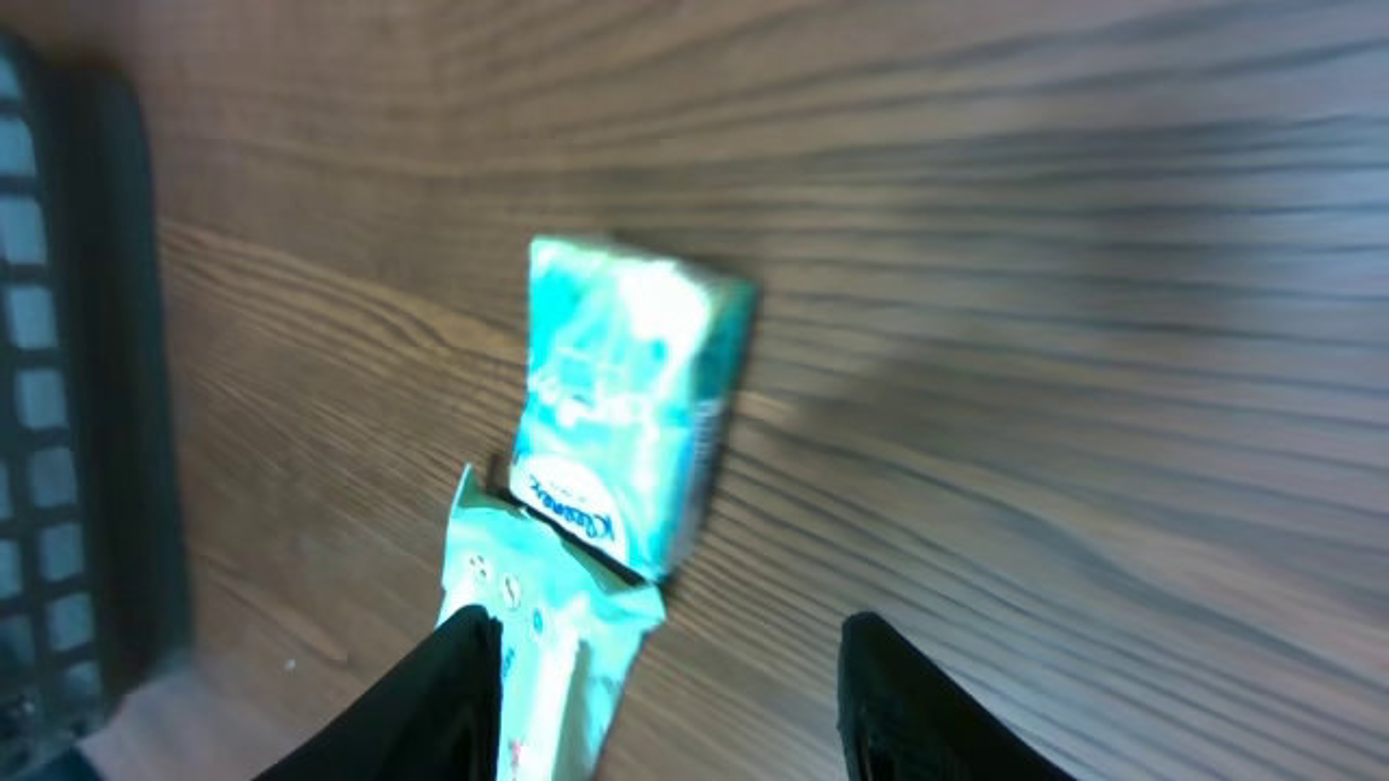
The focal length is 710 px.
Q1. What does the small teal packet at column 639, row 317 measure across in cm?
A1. 4.8cm.

